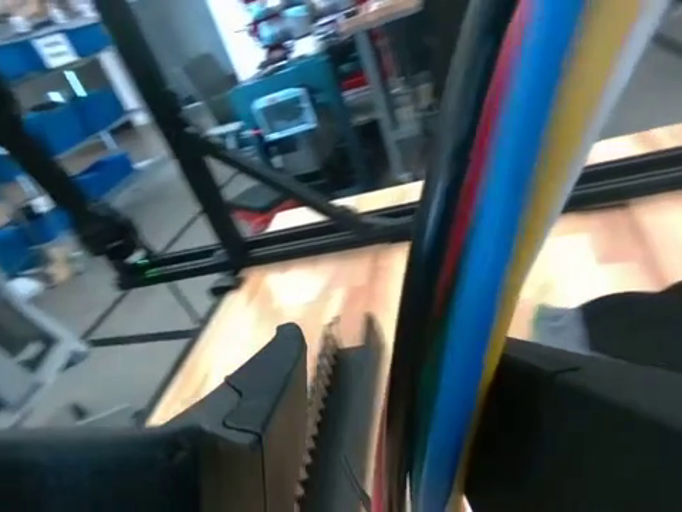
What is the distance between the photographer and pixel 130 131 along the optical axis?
4.162 metres

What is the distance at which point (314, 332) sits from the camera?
21.98 inches

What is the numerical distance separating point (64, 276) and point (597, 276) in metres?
3.676

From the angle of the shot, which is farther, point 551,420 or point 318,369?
point 318,369

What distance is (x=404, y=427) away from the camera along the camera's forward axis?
7.7cm

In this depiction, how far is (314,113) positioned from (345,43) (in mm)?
458

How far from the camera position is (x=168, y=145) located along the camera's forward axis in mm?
641

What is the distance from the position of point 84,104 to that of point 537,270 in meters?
4.054

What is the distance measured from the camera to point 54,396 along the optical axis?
2169mm

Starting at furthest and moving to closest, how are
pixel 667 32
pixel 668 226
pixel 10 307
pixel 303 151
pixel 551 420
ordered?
pixel 667 32
pixel 303 151
pixel 10 307
pixel 668 226
pixel 551 420

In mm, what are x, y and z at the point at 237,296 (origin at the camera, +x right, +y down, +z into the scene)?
(-156, 61, 686)

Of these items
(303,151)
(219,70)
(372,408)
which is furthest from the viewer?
(219,70)

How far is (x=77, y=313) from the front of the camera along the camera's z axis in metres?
2.899

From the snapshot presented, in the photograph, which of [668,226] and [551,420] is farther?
[668,226]

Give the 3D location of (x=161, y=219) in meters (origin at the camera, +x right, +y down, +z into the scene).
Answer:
(-1.450, -0.291, 3.620)

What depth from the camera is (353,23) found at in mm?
2184

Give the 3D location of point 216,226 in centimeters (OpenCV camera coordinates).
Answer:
(-19.7, -4.6, 71.5)

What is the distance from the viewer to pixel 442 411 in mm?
73

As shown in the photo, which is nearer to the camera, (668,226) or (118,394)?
(668,226)

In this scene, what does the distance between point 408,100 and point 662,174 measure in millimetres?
2651

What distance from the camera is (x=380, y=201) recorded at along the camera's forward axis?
79.6 centimetres

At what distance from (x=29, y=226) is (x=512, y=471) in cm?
381.7

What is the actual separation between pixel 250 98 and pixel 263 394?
259.4cm
